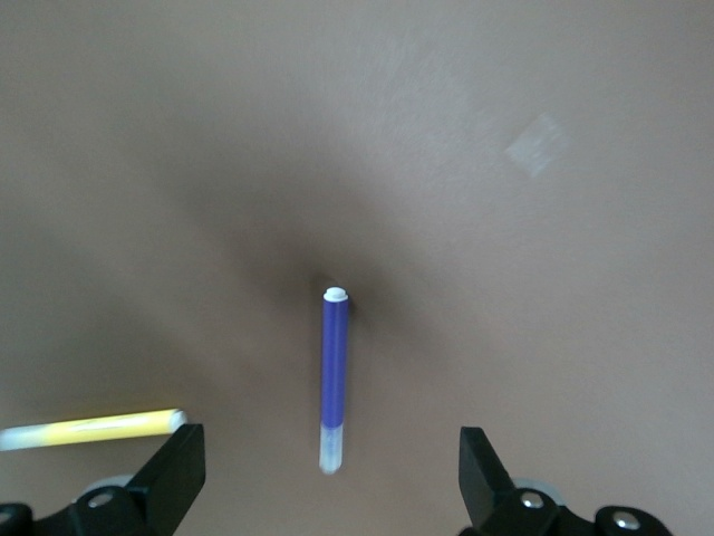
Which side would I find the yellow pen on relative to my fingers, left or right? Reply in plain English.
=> To reach the yellow pen, the hand has to go left.
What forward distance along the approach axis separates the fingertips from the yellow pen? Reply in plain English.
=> Moving straight along its axis, the tool tip reaches the level of the yellow pen after 13.1 cm.
